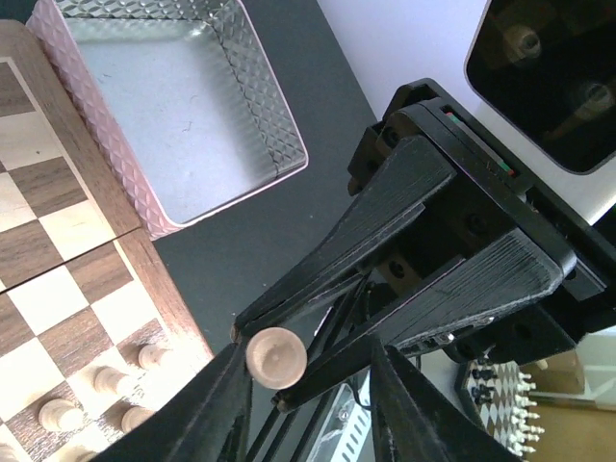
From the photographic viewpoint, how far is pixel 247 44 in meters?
0.356

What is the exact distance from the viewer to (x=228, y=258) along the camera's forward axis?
0.338 metres

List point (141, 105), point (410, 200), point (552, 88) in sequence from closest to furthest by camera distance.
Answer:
point (552, 88), point (410, 200), point (141, 105)

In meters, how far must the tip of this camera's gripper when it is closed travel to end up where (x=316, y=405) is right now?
0.320

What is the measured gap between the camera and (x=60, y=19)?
22.2 centimetres

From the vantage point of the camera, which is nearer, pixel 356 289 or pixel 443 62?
pixel 356 289

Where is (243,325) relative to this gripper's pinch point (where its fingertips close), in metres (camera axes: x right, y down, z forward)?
(-0.018, -0.009, 0.002)

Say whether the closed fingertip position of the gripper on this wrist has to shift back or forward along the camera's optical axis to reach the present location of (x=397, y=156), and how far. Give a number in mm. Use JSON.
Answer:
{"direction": "forward", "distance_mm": 18}

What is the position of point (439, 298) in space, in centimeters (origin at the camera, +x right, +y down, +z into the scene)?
(3.4, 1.7, 9.9)

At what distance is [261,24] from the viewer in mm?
431

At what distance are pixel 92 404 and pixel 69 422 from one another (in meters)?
0.033

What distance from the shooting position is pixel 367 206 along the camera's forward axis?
0.108m

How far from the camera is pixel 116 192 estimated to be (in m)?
0.250

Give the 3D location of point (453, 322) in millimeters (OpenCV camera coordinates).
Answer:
(37, 23, 97)

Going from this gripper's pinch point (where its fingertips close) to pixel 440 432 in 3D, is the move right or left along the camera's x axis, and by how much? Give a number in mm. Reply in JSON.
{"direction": "right", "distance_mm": 18}

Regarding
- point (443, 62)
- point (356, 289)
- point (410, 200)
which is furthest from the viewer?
point (443, 62)

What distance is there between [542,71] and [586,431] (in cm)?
303.7

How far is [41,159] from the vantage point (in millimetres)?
221

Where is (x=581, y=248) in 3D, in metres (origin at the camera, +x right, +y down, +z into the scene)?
(0.083, 0.005, 0.114)

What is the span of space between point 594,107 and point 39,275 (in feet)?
0.836

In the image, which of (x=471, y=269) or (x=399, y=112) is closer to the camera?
(x=471, y=269)

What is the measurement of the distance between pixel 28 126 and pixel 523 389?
3.160 feet

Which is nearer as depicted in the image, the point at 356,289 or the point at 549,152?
the point at 549,152

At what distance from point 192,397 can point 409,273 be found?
0.347 ft

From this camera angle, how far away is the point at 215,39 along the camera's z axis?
0.370 metres

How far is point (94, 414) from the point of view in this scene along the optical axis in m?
0.218
